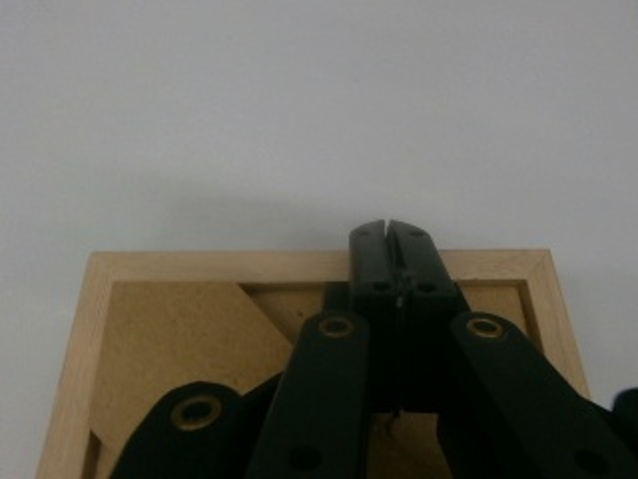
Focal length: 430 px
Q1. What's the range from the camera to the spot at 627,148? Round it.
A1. 0.17 meters.

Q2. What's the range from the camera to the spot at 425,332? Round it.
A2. 0.08 meters.

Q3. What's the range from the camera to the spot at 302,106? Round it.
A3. 0.18 meters.

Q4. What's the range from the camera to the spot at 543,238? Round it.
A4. 0.15 meters.

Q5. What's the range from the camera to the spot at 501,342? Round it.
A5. 0.07 meters.

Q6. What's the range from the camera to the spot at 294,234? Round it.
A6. 0.15 meters.

